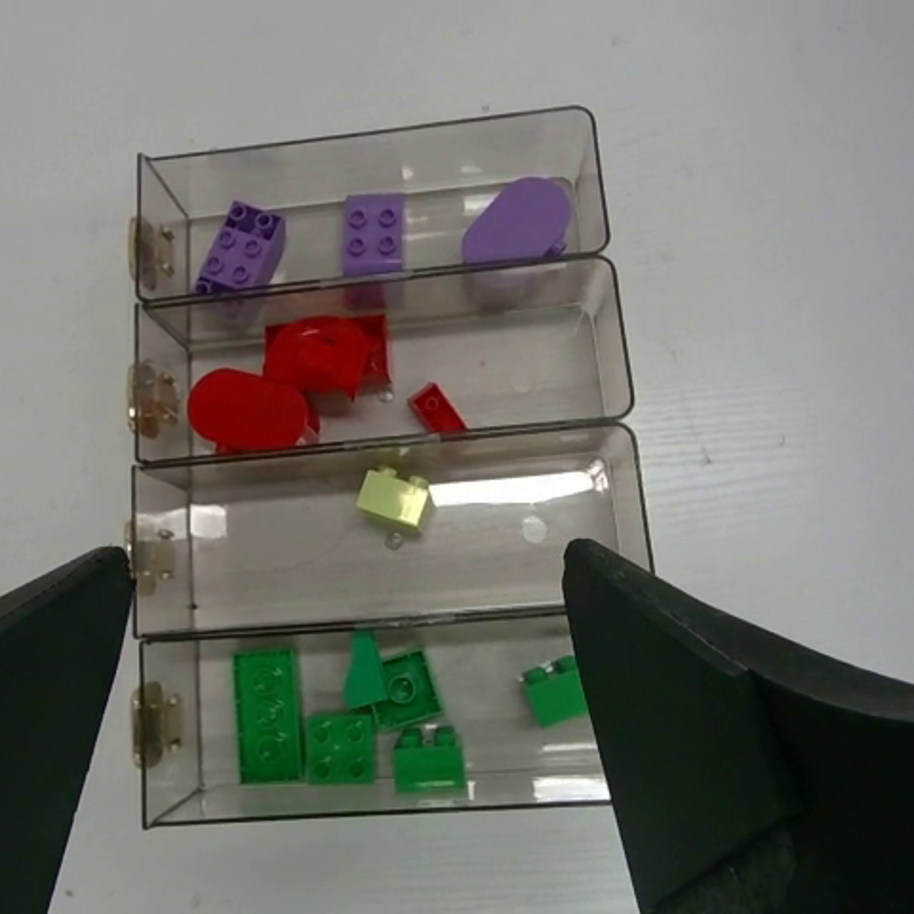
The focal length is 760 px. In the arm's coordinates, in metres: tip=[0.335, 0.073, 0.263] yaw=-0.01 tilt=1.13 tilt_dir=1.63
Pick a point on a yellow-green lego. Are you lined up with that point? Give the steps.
Yellow-green lego: at (398, 503)
Spot straight below the gripper: (416, 610)
Error right in the picture ≈ -0.010 m
Error up in the picture ≈ 0.051 m
Picture right, in the arm's axes = (cos(yaw), sin(yaw)) = (cos(-0.01), sin(-0.01)) = (1.000, -0.010)
Picture up, in the arm's axes = (-sin(yaw), cos(yaw)) = (0.010, 1.000)
Move = error right × picture right + error up × picture up = -0.010 × (1.000, -0.010) + 0.051 × (0.010, 1.000) = (-0.009, 0.051) m
Target = tip + move = (0.335, 0.073) + (-0.009, 0.051) = (0.326, 0.124) m
Length of the move = √((-0.009)² + 0.051²) = 0.052 m
Lined up (within 0.02 m)? 0.052 ≥ 0.02, so no
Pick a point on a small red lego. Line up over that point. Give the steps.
Small red lego: at (437, 414)
Spot straight below the gripper: (416, 610)
Error right in the picture ≈ 0.009 m
Error up in the picture ≈ 0.100 m
Picture right, in the arm's axes = (cos(yaw), sin(yaw)) = (cos(-0.01), sin(-0.01)) = (1.000, -0.010)
Picture up, in the arm's axes = (-sin(yaw), cos(yaw)) = (0.010, 1.000)
Move = error right × picture right + error up × picture up = 0.009 × (1.000, -0.010) + 0.100 × (0.010, 1.000) = (0.010, 0.100) m
Target = tip + move = (0.335, 0.073) + (0.010, 0.100) = (0.345, 0.173) m
Length of the move = √(0.010² + 0.100²) = 0.100 m
Lined up before moving (within 0.02 m)? 0.100 ≥ 0.02, so no
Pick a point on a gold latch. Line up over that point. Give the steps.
Gold latch: at (153, 709)
Spot straight below the gripper: (416, 610)
Error right in the picture ≈ -0.121 m
Error up in the picture ≈ -0.042 m
Picture right, in the arm's axes = (cos(yaw), sin(yaw)) = (cos(-0.01), sin(-0.01)) = (1.000, -0.010)
Picture up, in the arm's axes = (-sin(yaw), cos(yaw)) = (0.010, 1.000)
Move = error right × picture right + error up × picture up = -0.121 × (1.000, -0.010) + (-0.042) × (0.010, 1.000) = (-0.121, -0.041) m
Target = tip + move = (0.335, 0.073) + (-0.121, -0.041) = (0.214, 0.032) m
Length of the move = √((-0.121)² + (-0.041)²) = 0.128 m
Lined up before moving (within 0.02 m)? 0.128 ≥ 0.02, so no
